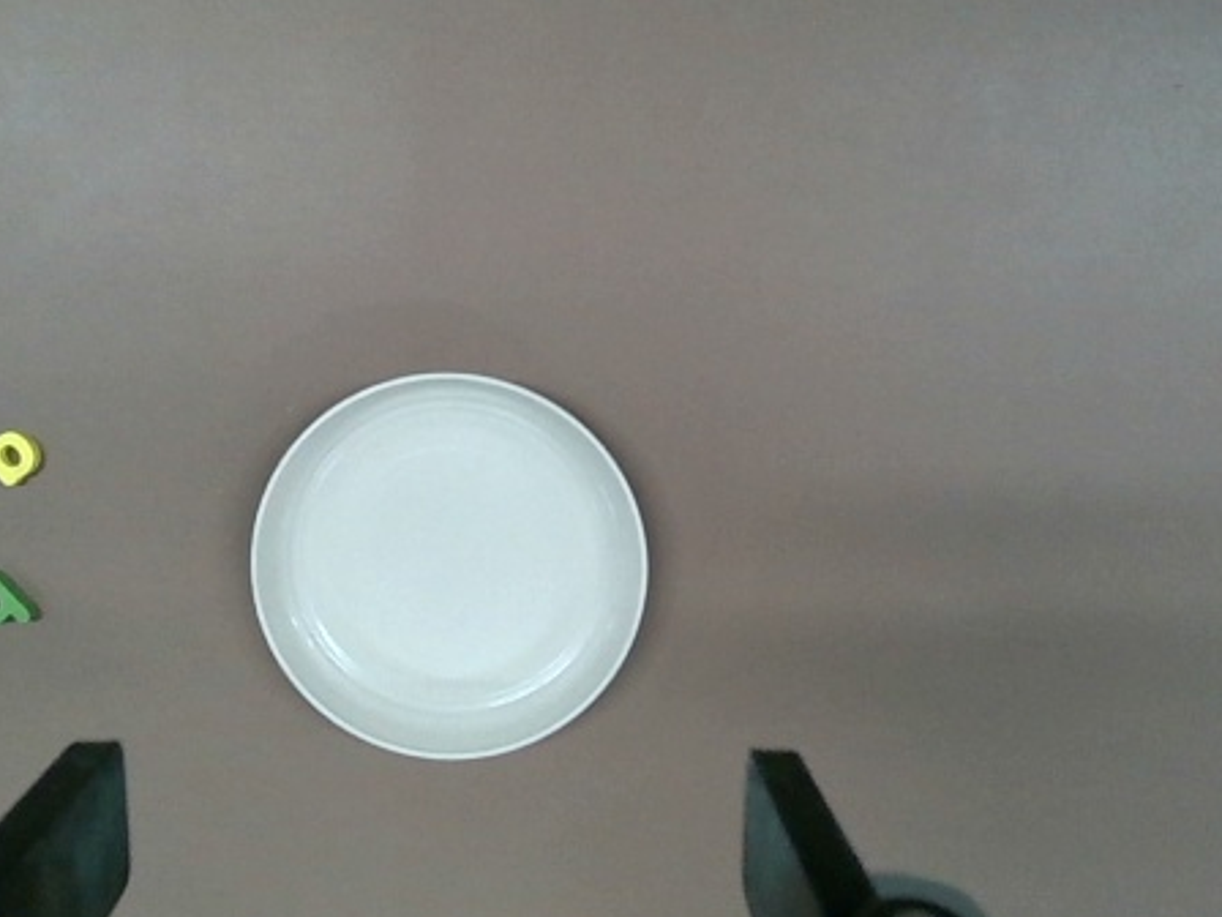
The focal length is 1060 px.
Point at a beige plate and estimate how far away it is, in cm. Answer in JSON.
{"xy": [448, 566], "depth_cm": 54.7}
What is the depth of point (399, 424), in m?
0.539
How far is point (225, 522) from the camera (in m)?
0.555
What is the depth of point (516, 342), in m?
0.538
